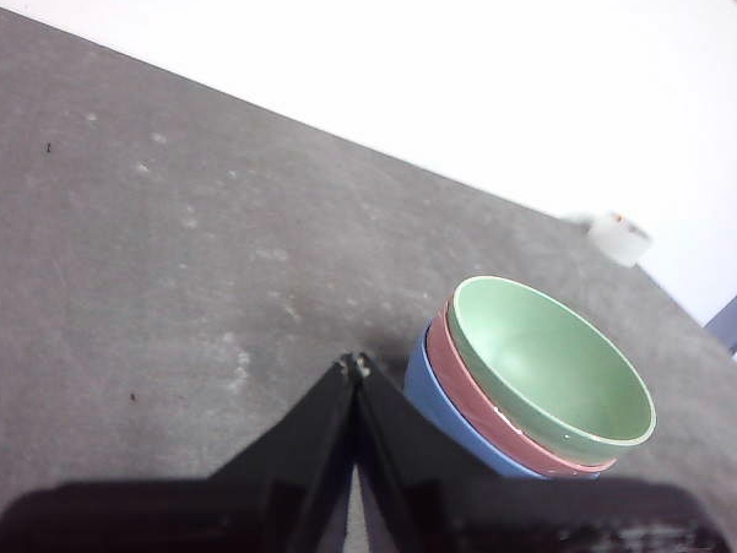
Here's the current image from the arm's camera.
Going 50 centimetres along the direction the fingers point: short of the green bowl at pixel column 549, row 362 still? Reply YES or NO. NO
From the jaws, how far left or right is the green bowl at pixel column 549, row 362, in centimetres? A rough figure will do. Tell me briefly. Just about 15 centimetres right.
